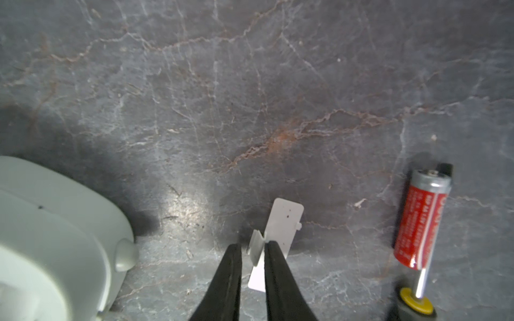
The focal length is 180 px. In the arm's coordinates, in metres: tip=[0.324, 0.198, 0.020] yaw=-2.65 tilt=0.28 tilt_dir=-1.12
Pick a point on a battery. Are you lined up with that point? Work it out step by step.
Battery: at (431, 184)
Where the gripper would land: (254, 246)
Error right in the image ≈ 0.084 m
Error up in the image ≈ 0.039 m
Image right, in the arm's axes = (cos(yaw), sin(yaw)) = (cos(-2.65), sin(-2.65)) = (-0.882, -0.472)
Image up, in the arm's axes = (-sin(yaw), cos(yaw)) = (0.472, -0.882)
Move = error right * image right + error up * image up = 0.084 * (-0.882, -0.472) + 0.039 * (0.472, -0.882) = (-0.056, -0.074) m
New position = tip + move = (0.324, 0.198) + (-0.056, -0.074) = (0.268, 0.124) m
Length of the move = sqrt((-0.056)^2 + (-0.074)^2) = 0.093 m
Lined up (within 0.02 m)? 0.093 >= 0.02, so no
